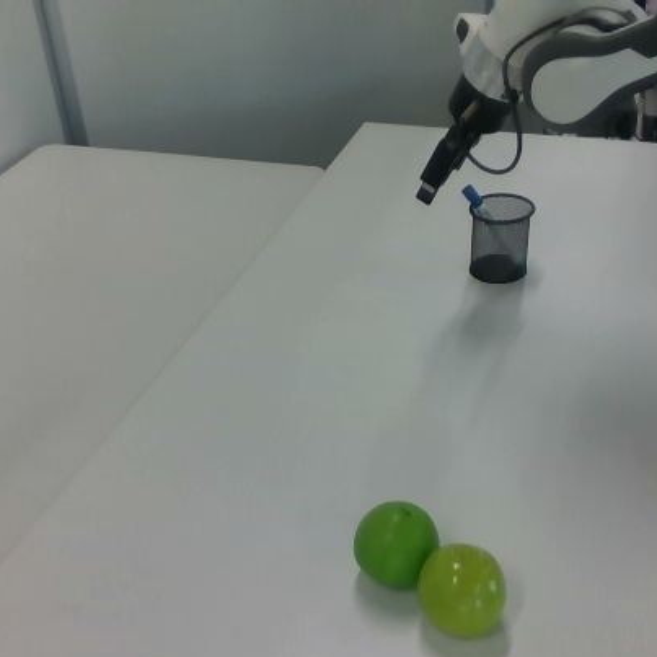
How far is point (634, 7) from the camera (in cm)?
104.5
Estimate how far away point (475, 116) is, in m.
1.168
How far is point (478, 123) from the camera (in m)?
1.172
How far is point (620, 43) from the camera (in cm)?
95.2
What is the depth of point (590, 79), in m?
0.975
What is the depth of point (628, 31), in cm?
95.1
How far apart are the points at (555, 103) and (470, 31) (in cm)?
20.2
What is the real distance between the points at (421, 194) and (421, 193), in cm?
0.2
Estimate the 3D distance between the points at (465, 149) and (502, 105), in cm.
7.8
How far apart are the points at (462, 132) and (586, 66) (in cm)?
23.4
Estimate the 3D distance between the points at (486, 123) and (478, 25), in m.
0.110
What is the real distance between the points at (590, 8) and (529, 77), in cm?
10.8
